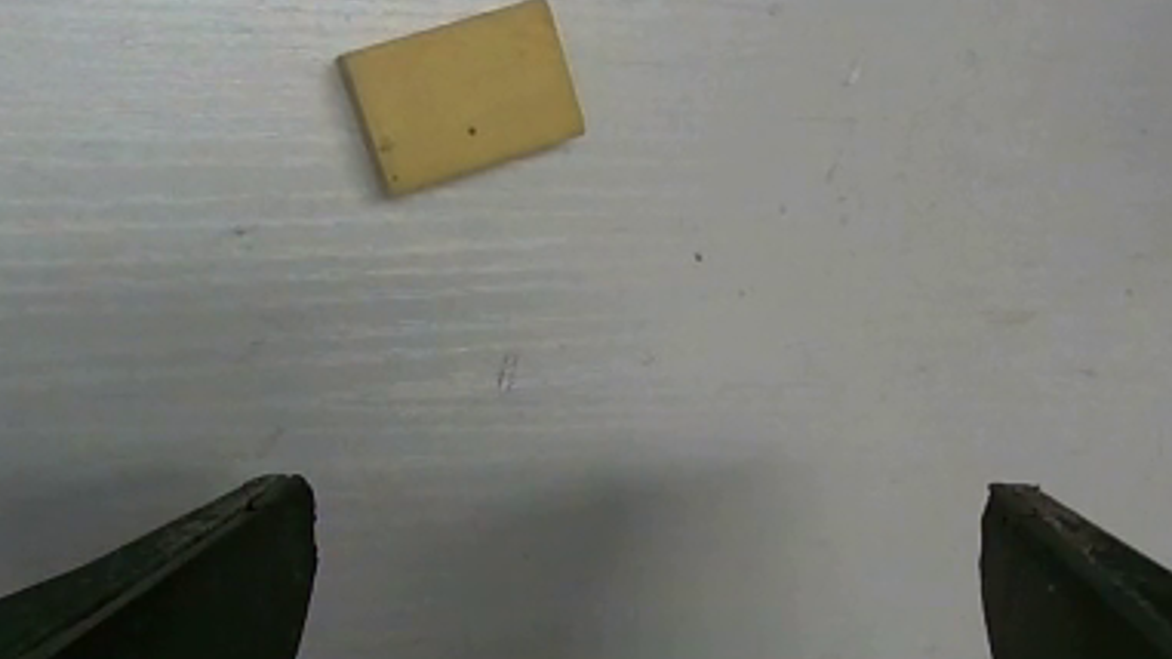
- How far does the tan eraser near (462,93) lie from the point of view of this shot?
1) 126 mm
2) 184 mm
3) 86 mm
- 2
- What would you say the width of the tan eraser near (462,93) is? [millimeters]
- 23 mm
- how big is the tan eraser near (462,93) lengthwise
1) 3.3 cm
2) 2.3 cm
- 1
